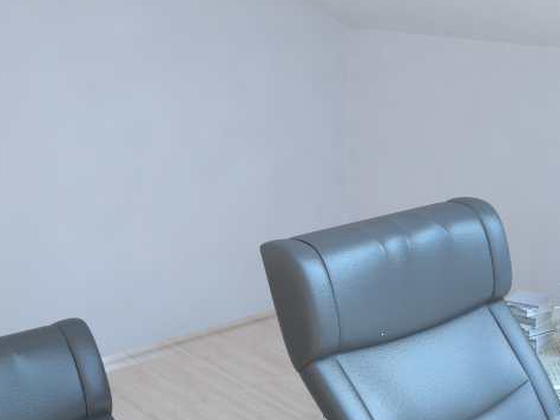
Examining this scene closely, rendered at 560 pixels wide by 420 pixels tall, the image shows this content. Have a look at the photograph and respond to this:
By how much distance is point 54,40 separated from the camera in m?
4.57

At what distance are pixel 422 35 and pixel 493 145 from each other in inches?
26.7

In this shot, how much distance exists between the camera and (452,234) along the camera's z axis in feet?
9.25

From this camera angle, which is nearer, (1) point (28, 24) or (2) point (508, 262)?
(2) point (508, 262)

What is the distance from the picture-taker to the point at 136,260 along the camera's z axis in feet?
16.5

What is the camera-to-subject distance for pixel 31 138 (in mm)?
4591

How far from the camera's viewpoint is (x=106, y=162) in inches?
190

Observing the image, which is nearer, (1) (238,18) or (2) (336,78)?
(1) (238,18)

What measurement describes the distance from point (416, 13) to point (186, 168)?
133cm

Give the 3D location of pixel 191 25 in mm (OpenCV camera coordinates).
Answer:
(-420, -879, 4964)

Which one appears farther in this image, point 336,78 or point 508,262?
point 336,78

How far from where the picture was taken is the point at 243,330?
5430mm

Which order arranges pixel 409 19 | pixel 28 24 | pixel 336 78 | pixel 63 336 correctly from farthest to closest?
pixel 336 78 → pixel 409 19 → pixel 28 24 → pixel 63 336

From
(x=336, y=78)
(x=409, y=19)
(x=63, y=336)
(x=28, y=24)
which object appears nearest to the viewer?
(x=63, y=336)

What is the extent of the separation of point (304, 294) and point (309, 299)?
0.02 meters

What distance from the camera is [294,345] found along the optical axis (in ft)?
8.49

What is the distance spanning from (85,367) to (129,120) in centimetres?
218

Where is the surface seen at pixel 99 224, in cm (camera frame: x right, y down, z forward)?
(-83, 7, 488)

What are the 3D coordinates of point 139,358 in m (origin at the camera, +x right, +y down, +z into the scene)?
(-0.68, 0.71, 5.12)

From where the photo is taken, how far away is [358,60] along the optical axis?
5518mm

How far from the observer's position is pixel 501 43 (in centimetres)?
471

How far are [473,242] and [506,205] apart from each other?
207cm

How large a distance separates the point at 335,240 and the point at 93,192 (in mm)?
2412
